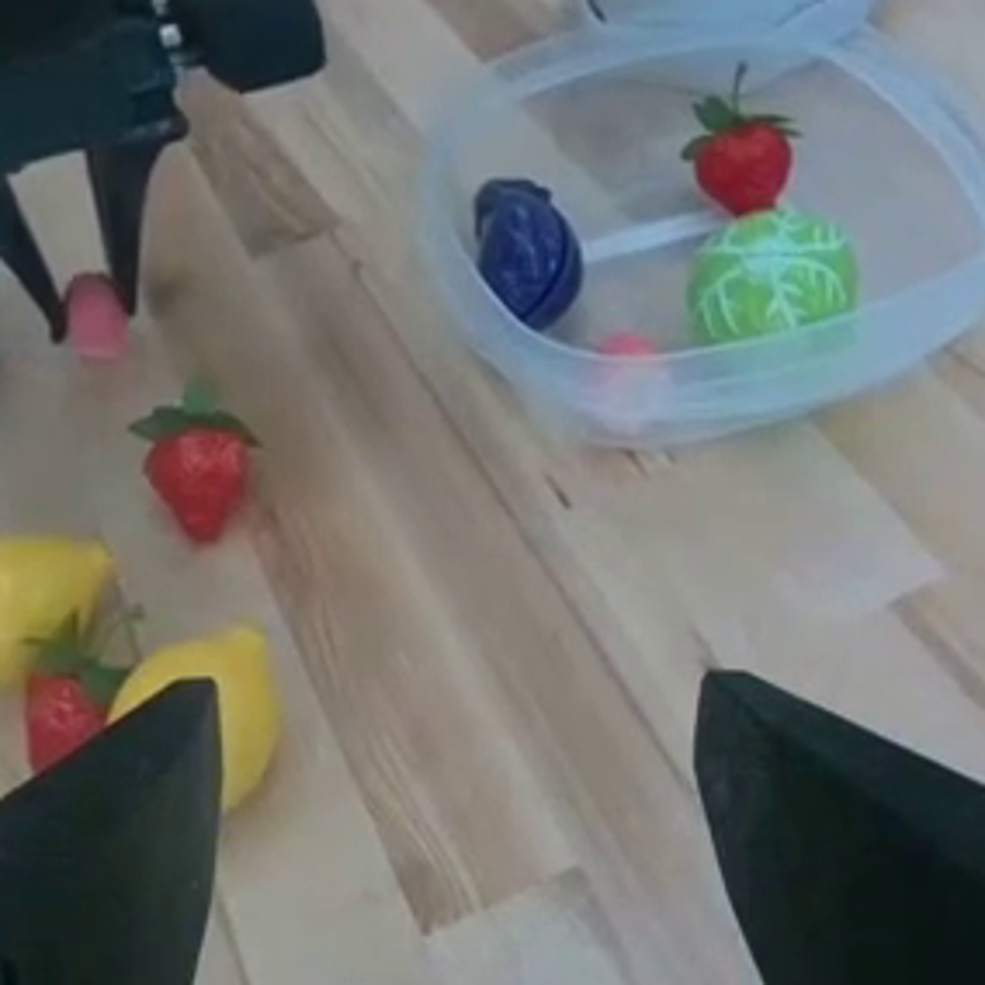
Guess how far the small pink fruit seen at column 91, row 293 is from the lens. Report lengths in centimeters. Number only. 40.6
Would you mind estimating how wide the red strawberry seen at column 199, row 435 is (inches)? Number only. 1.4
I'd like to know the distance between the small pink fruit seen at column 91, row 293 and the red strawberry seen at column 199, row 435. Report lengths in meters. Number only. 0.090
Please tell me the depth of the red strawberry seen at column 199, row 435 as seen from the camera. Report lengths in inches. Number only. 13.8
